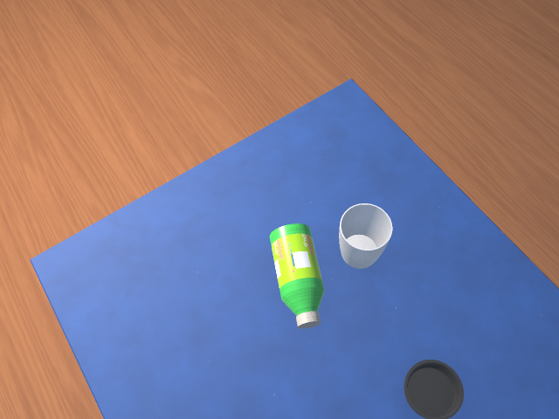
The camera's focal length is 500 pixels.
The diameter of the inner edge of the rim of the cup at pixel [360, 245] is 63 mm.
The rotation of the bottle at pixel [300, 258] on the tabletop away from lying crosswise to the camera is 80 degrees.
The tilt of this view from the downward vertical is 27 degrees.
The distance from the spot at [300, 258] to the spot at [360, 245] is 107 mm.
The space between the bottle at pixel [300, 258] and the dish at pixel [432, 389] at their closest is 120 mm.
